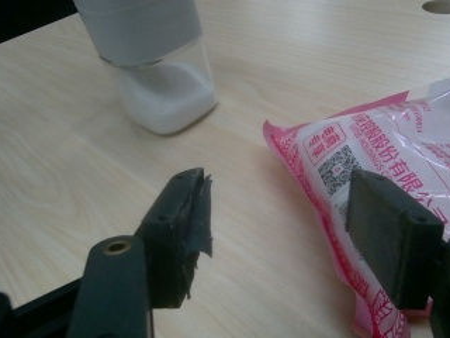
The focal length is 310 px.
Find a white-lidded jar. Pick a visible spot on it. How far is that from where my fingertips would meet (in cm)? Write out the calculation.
Where the fingertips would meet: at (272, 187), depth ≈ 11.2 cm
White-lidded jar: at (144, 31), depth ≈ 20.0 cm
Forward = object depth − fingertip depth = 20.0 − 11.2 = 8.8 cm
Right of the fingertips ≈ -7.7 cm
Down from the fingertips ≈ -9.7 cm
Total distance = √(forward² + right² + down²) = √(8.8² + (-7.7)² + (-9.7)²) = 15.2 cm
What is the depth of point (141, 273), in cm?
5.8
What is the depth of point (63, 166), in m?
0.253
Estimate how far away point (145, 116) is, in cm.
25.4
